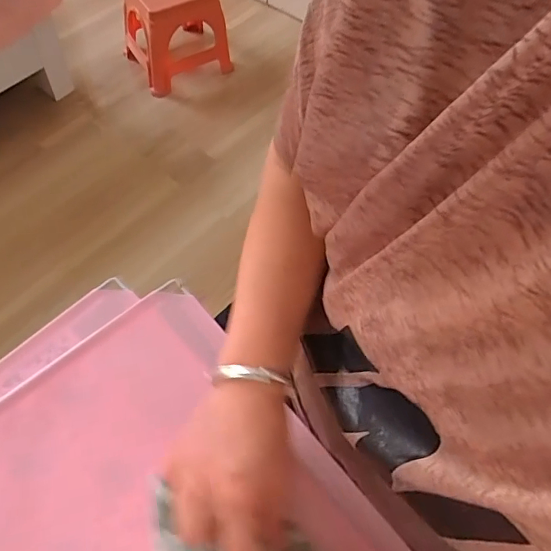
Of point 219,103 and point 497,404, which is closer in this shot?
point 497,404

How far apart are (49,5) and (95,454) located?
1.348 meters

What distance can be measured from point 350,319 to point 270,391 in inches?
3.73

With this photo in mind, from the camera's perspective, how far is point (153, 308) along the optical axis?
424mm

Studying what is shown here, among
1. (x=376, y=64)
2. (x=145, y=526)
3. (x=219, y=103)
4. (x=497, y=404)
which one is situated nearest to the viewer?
(x=376, y=64)

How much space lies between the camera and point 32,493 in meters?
0.350

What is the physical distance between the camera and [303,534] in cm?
35.6

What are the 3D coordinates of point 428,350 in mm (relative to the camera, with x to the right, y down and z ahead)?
(66, 32, 229)

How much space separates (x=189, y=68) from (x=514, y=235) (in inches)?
60.00

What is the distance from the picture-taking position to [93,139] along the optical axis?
1329 millimetres

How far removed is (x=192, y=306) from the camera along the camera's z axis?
1.406 ft

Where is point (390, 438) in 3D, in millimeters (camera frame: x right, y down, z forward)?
(64, 94, 299)

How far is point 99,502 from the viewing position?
353 millimetres

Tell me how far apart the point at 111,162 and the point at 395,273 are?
1234 millimetres

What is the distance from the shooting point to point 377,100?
19.2cm

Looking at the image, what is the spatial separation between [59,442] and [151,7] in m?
1.457

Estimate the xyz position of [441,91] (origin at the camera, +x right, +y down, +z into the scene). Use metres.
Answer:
(0.060, -0.069, 0.180)

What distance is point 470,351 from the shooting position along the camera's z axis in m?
0.216

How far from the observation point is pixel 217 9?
1.379m

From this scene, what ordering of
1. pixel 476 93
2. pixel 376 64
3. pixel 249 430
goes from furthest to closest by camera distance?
pixel 249 430, pixel 376 64, pixel 476 93

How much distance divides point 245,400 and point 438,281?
0.161 m

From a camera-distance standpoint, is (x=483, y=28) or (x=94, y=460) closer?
(x=483, y=28)

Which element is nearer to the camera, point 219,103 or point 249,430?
point 249,430
